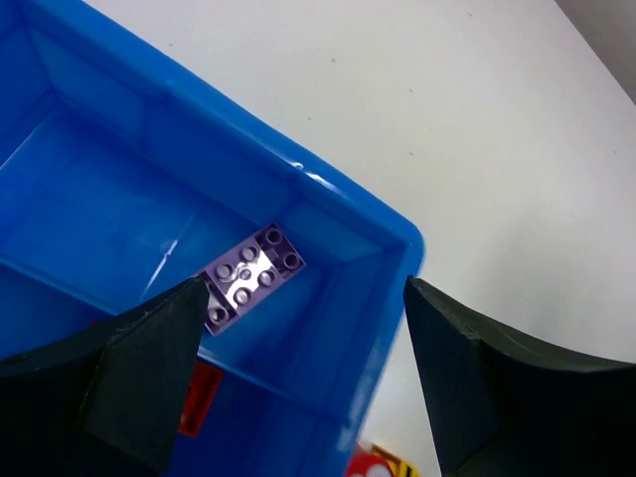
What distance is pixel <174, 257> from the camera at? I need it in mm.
Roughly 210 mm from the viewpoint.
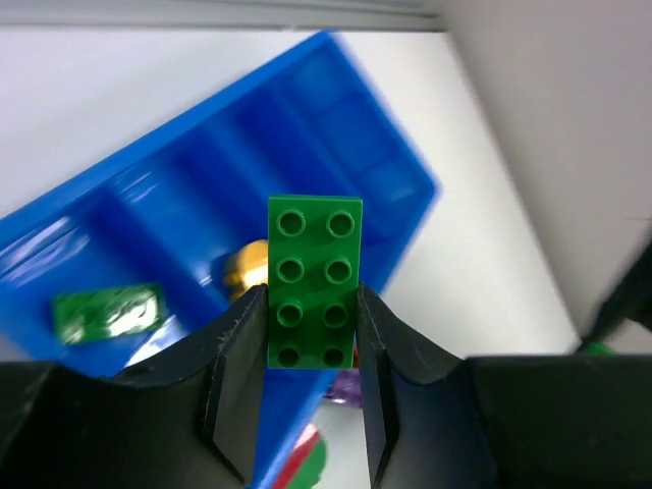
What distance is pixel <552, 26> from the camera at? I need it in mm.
Roughly 662 mm from the viewpoint.
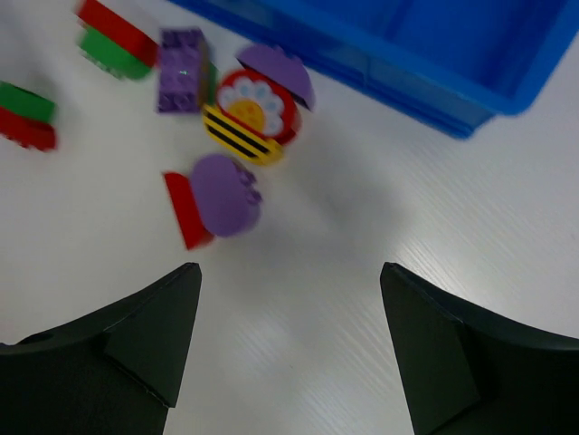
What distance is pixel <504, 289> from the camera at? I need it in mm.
Roughly 259 mm from the viewpoint.
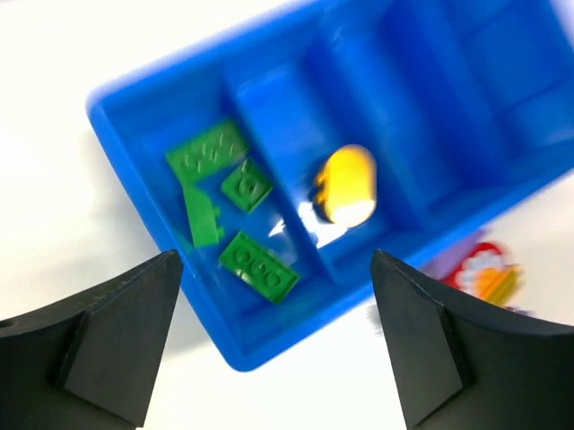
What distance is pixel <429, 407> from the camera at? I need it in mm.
Roughly 90 mm from the viewpoint.
